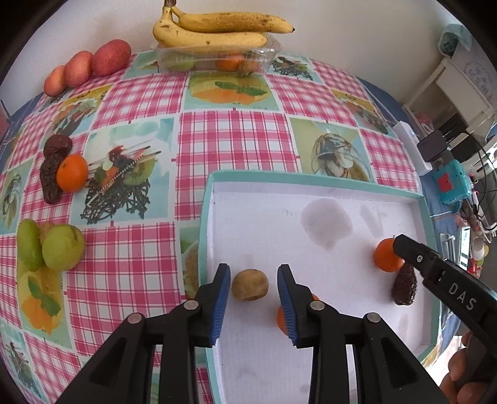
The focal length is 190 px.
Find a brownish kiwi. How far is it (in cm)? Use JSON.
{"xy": [250, 284], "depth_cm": 12.4}
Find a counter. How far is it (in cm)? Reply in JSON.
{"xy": [236, 140], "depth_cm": 18.5}
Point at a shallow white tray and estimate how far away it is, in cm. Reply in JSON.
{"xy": [311, 180], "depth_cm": 16.0}
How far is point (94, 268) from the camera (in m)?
0.121
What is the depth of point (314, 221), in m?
0.173
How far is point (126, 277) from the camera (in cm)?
12.7
